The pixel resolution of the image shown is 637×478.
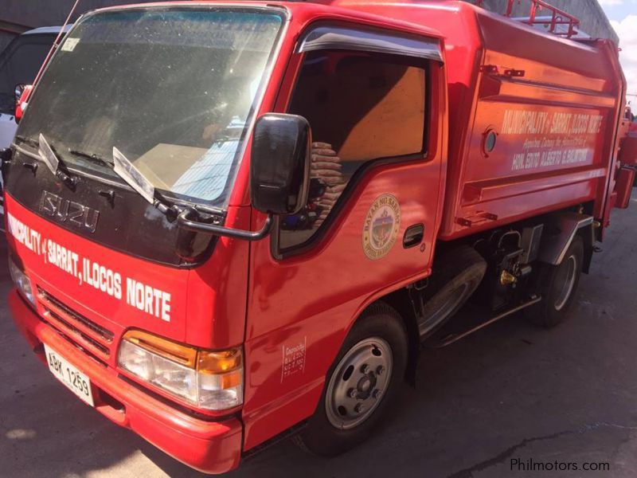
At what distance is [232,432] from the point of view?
80.3 inches

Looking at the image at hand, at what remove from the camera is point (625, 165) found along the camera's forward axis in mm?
5926

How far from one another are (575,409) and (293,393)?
230 centimetres

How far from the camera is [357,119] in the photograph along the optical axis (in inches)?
93.7

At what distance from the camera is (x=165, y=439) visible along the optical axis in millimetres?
2041

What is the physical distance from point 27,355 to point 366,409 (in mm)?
2268

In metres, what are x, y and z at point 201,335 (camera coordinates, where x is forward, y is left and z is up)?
(1.91, 0.42, -0.35)

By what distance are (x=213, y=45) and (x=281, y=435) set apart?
5.48 ft

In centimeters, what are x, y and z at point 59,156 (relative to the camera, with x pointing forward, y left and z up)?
(240, 116, 37)

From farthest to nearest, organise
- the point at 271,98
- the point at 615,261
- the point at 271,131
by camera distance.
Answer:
the point at 615,261
the point at 271,98
the point at 271,131

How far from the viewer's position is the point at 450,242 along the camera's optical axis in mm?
3443

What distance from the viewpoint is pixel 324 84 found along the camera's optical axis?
2.18 meters

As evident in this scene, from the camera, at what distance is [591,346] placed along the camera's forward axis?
4.57m

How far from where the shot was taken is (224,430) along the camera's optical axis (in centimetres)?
201

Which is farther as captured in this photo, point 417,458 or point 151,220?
point 417,458

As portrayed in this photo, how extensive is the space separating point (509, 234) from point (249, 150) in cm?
279

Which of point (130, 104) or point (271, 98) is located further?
point (130, 104)

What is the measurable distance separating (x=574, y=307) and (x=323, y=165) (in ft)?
13.9

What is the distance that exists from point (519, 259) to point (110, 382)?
323 centimetres

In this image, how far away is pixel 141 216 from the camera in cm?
199

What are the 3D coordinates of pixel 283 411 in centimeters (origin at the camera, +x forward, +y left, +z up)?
(228, 15, -73)

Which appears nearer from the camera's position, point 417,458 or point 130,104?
point 130,104

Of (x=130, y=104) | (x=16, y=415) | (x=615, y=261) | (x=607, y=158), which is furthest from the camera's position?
(x=615, y=261)
